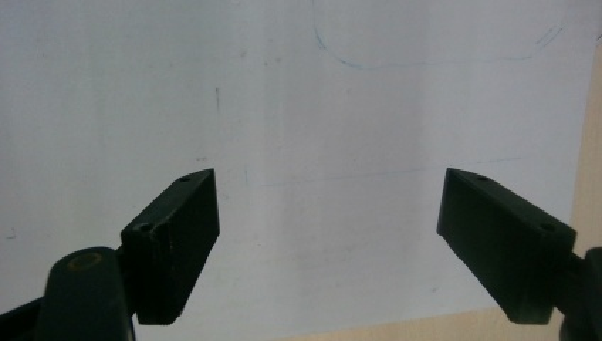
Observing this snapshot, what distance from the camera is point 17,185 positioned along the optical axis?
19.0 centimetres

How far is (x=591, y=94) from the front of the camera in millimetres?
230

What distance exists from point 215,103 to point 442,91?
0.154 m

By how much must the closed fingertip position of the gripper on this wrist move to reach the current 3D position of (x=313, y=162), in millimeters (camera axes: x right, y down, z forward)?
(0, -12, 99)

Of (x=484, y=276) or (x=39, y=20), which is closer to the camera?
(x=484, y=276)

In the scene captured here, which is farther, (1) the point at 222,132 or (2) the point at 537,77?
(2) the point at 537,77

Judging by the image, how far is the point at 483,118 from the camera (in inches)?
8.73

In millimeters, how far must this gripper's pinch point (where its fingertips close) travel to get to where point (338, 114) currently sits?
106

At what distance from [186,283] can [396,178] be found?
17.7 cm

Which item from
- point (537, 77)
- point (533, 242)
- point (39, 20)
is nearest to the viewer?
point (533, 242)

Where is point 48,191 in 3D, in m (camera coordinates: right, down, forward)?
(-0.159, 0.013, 0.193)

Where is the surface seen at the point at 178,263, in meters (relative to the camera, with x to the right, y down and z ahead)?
(-0.028, 0.022, 0.072)

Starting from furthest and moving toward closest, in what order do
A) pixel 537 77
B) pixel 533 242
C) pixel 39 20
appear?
pixel 537 77 > pixel 39 20 > pixel 533 242

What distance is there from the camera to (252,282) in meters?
0.224

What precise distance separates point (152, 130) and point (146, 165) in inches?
0.92

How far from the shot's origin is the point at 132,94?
0.188m

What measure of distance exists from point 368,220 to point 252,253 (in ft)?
0.286

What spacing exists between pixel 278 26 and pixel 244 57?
29 mm

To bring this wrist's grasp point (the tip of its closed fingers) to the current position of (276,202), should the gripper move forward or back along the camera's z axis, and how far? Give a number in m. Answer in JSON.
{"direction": "forward", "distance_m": 0.101}

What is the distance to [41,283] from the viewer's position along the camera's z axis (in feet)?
0.671

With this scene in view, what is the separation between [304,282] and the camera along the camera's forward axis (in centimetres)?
22.9

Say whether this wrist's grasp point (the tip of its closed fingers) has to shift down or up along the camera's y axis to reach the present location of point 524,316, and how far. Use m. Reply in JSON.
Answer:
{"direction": "down", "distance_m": 0.027}

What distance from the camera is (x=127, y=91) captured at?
0.187 m

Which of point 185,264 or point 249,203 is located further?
point 249,203

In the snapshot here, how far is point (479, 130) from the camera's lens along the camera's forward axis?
22.3 centimetres

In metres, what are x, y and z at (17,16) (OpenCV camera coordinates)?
(-0.158, -0.086, 0.172)
